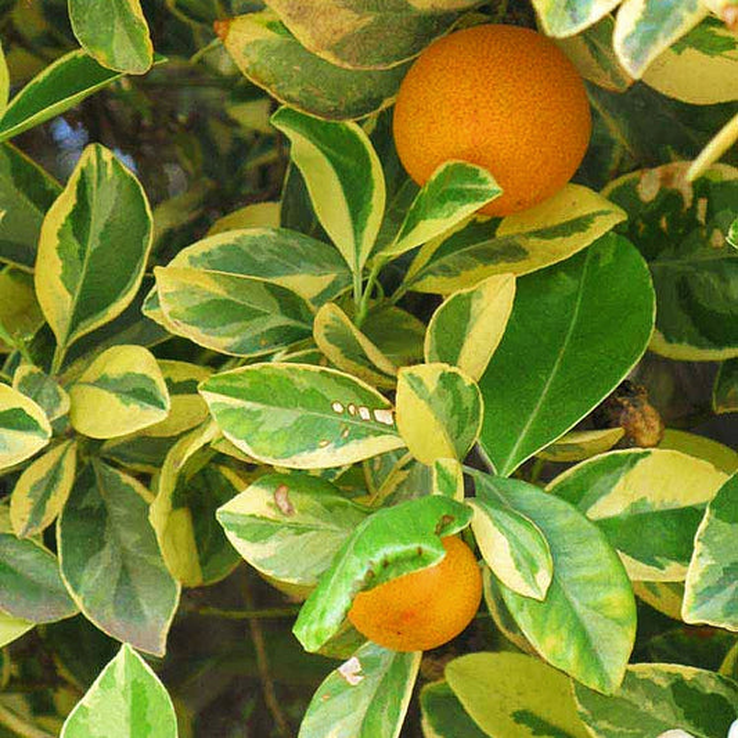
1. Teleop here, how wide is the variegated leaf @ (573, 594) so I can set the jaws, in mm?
My estimate is 29 mm.
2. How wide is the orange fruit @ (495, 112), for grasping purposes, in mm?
Something like 50 mm.
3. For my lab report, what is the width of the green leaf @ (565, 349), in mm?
34 mm
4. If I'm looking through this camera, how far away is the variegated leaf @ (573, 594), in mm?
Roughly 449 mm from the viewpoint.
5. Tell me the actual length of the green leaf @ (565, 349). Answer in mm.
Best guess, 68 mm.
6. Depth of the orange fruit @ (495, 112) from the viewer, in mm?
About 475 mm.
